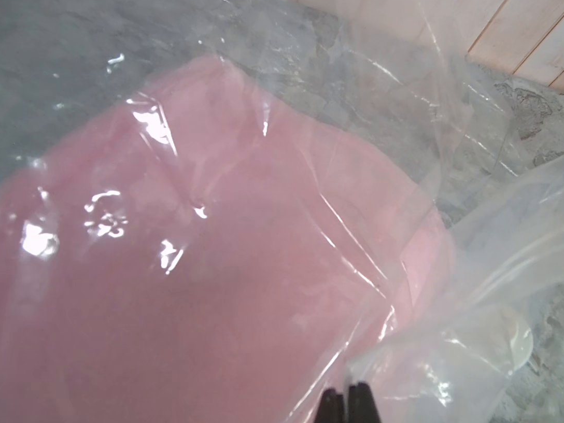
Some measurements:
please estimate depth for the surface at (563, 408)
roughly 21.3 cm

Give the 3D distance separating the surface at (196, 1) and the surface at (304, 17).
roughly 9.0 cm

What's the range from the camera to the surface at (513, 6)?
roughly 31.9 cm

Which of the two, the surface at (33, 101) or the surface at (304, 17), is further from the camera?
the surface at (304, 17)

